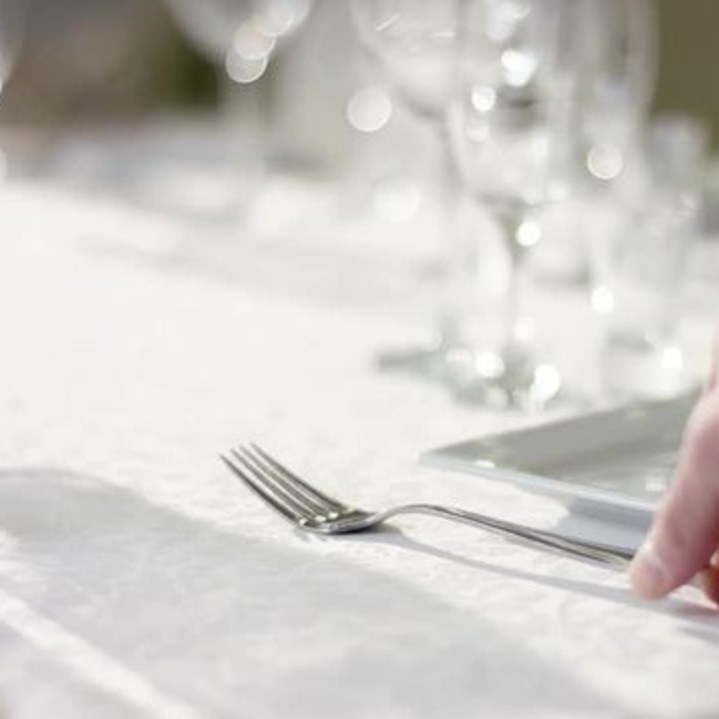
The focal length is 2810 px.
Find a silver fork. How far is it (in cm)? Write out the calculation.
Pixel: (364, 520)
Edge pixels: (220, 456), (628, 560)
Apparent size = √((628 − 220)² + (560 − 456)²) = 421 px
Physical size ≈ 14.0 cm
Depth = focal length × physical size ÷ apparent size = 2810 × 14.0 ÷ 421 = 93.4 cm
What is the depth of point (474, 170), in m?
1.113
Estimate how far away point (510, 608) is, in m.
0.836
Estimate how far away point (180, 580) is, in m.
0.856
